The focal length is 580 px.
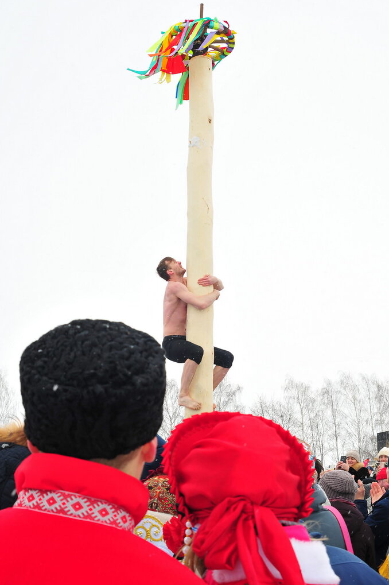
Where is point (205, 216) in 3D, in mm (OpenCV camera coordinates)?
(112, -766, 5862)

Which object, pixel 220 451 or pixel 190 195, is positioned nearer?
pixel 220 451

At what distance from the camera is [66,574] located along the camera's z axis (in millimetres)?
1094

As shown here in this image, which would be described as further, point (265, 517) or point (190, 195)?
point (190, 195)

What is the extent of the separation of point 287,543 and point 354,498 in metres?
3.69

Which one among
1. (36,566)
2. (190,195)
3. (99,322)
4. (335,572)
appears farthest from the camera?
(190,195)

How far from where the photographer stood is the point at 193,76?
6.32 meters

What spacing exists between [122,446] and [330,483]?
3.67 metres

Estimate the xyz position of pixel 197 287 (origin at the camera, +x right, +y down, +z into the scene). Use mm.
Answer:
(31, -50, 5652)

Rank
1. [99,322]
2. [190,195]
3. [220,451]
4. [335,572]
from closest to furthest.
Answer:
[99,322] < [220,451] < [335,572] < [190,195]

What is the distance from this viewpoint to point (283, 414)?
2029 inches

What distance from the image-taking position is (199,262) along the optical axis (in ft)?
18.9

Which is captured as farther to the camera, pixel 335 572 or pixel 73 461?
pixel 335 572

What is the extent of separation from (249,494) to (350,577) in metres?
0.64

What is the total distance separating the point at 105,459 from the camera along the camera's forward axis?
1256 millimetres

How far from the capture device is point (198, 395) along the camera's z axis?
5.60 m

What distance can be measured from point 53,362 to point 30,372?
0.07 m

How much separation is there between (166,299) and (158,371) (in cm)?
457

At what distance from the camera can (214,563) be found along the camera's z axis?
1.51 m

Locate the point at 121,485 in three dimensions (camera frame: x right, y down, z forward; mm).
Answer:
(-152, 402, 1214)

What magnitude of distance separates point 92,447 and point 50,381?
165 millimetres

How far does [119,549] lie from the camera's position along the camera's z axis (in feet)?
3.75

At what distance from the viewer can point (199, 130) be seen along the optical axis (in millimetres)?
6099
